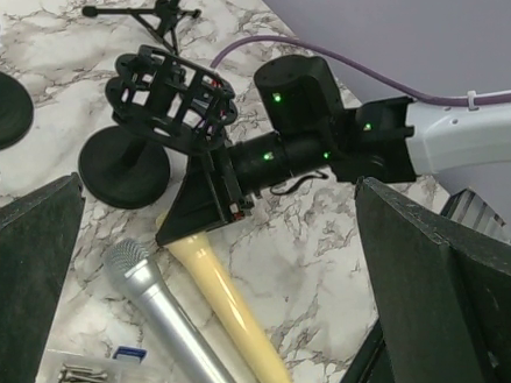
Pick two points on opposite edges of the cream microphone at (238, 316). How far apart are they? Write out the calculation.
Physical span ≈ 3.1 cm
Opposite edges: (224, 326), (249, 309)
Apparent span = sqrt((249 - 224)^2 + (326 - 309)^2) = 30 px
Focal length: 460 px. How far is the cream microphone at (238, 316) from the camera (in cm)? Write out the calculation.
Distance from the camera = focal length * physical span / apparent span = 460 * 3.1 / 30 = 47.5 cm
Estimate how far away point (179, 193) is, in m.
0.477
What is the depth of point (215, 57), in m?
0.741
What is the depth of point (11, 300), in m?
0.104
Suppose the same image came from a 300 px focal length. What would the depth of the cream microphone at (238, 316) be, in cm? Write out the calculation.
Distance from the camera = focal length * physical span / apparent span = 300 * 3.1 / 30 = 31.0 cm
